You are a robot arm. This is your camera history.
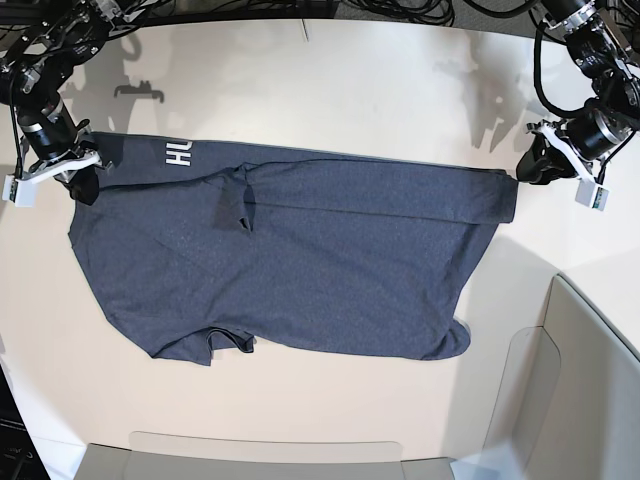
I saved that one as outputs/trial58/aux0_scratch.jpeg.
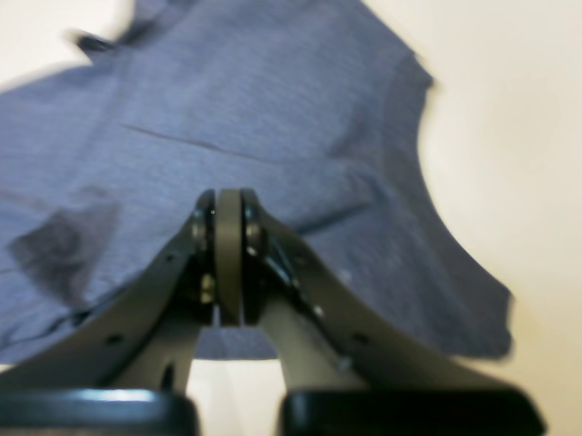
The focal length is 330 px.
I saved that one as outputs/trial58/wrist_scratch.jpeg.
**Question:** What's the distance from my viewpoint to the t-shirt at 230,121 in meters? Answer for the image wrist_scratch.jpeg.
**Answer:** From where the picture was taken, the t-shirt at 230,121 is about 0.263 meters away.

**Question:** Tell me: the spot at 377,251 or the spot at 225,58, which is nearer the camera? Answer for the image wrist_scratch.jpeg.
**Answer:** Between the spot at 377,251 and the spot at 225,58, the one closer to the camera is the spot at 377,251.

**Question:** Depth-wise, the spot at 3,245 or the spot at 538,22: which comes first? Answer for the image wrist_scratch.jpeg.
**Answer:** Of the spot at 3,245 and the spot at 538,22, nearest the camera position is the spot at 538,22.

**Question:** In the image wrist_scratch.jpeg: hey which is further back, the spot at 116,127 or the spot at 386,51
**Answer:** Of the spot at 116,127 and the spot at 386,51, the one farther from the camera is the spot at 116,127.

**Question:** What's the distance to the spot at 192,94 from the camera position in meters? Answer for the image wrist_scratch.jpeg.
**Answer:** Relative to the camera, the spot at 192,94 sits at a depth of 0.279 meters.

